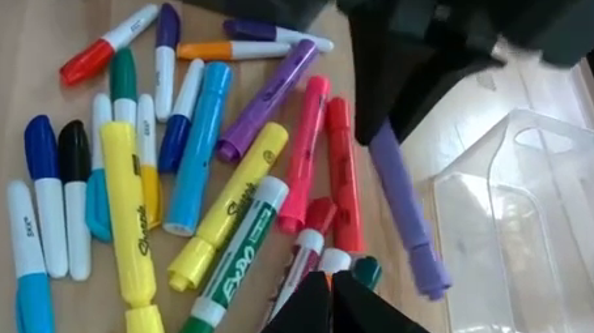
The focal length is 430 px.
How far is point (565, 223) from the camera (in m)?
0.389
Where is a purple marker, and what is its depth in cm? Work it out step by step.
Position in the image: (406, 213)
Edge pixels: (376, 132), (439, 300)
Apparent span = sqrt((439 - 376)**2 + (300 - 132)**2) = 179 px
Physical span ~ 10.2 cm
Distance = focal length * physical span / apparent span = 430 * 10.2 / 179 = 24.5 cm
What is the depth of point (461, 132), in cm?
37.5
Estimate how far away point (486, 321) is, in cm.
31.1
